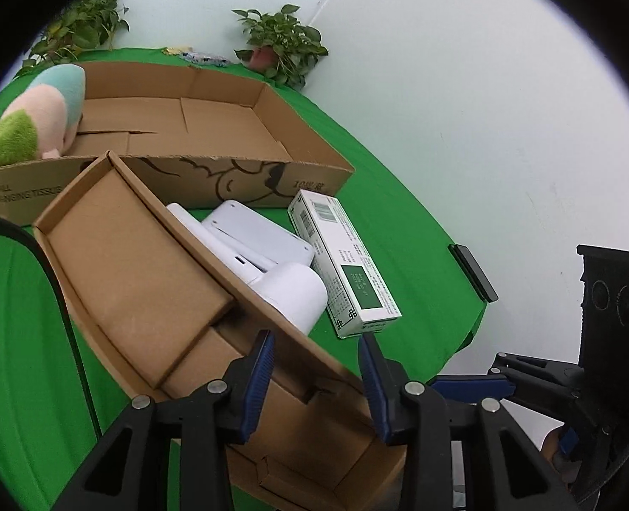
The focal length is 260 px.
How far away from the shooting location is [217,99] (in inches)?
17.88

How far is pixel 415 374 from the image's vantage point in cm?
25.3

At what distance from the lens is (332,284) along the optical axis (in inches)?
9.76

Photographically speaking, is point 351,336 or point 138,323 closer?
point 138,323

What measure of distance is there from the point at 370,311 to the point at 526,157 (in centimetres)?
63.1

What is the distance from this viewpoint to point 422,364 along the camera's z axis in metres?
0.27

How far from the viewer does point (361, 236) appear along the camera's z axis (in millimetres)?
385

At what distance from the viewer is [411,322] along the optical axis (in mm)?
311

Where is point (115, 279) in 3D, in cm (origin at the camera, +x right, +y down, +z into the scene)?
(-11.3, 1.2, 11.7)

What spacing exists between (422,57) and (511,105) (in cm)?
33.1

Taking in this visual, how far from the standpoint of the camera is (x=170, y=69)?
0.34 m

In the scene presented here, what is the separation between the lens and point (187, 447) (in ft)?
0.15

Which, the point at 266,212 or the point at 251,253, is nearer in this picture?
the point at 251,253

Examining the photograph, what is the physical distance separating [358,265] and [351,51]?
38.81 inches

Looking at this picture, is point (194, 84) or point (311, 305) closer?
point (311, 305)

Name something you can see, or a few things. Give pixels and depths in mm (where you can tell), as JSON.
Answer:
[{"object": "plush toy", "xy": [39, 115]}, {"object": "white lint roller", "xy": [292, 293], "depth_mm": 177}, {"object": "big shallow carton", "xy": [213, 136], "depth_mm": 359}, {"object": "long open cardboard box", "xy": [145, 268], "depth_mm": 124}, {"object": "white-and-green carton", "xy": [345, 268], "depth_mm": 253}]

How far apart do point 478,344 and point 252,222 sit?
715mm

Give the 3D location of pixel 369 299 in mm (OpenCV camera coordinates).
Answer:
(52, 41, 242)
